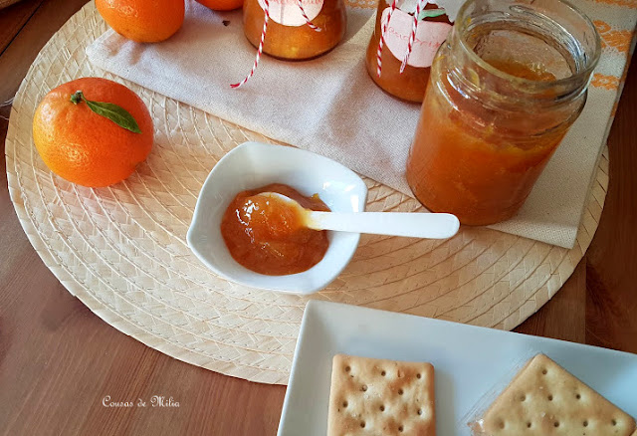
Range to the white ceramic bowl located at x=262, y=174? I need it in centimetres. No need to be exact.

Looks like 48cm.

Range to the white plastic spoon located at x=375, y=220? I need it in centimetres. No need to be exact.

Looks like 44cm.

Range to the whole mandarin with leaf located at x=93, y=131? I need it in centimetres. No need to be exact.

Looks like 46cm.

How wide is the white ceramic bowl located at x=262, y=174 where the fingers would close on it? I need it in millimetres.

Looks like 92mm.

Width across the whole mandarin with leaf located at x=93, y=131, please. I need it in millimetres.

Maybe 64mm.

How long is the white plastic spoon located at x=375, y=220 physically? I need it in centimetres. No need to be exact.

About 10cm.

